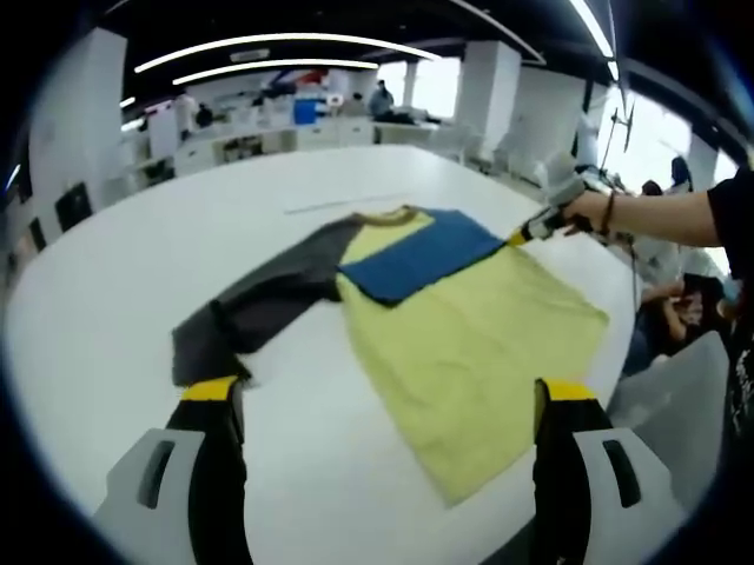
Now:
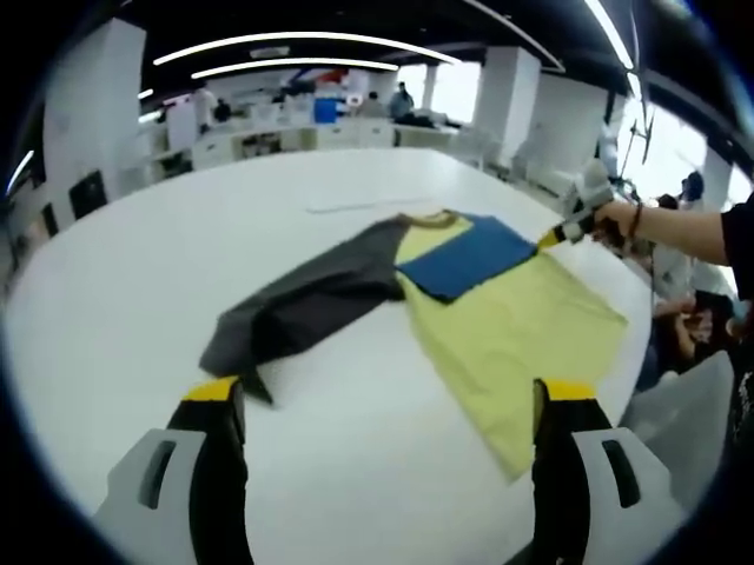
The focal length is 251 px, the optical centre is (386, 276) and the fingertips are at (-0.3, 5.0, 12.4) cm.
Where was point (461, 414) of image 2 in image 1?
[395, 432]
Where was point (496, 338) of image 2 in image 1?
[446, 343]
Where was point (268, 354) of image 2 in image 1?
[225, 357]
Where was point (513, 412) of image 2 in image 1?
[454, 428]
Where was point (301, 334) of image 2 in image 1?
[250, 337]
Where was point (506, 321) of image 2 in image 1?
[459, 324]
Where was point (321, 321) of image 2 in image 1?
[268, 324]
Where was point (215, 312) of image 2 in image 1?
[182, 315]
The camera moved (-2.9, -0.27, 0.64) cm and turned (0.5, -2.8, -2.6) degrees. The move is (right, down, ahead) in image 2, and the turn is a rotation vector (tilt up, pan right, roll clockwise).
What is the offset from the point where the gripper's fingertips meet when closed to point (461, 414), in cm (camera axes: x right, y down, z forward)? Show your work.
Same point in image 1: (395, 432)
Lens distortion: too large to triangulate
Estimated depth ≈ 18.9 cm
Right of the camera ≈ 6.5 cm
Down from the camera ≈ 12.2 cm
From the fingertips = (right, down, depth) − fingertips = (6.5, 12.2, 18.9) − (-0.3, 5.0, 12.4) = (6.8, 7.2, 6.5) cm
Between the fingers? no
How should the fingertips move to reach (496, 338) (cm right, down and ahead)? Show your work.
Same point in image 1: (446, 343)
Lens distortion: too large to triangulate
Estimated depth ≈ 26.0 cm
Right of the camera ≈ 12.5 cm
Down from the camera ≈ 7.1 cm
From the fingertips = (right, down, depth) − fingertips = (12.5, 7.1, 26.0) − (-0.3, 5.0, 12.4) = (12.8, 2.1, 13.6) cm
Between the fingers? no
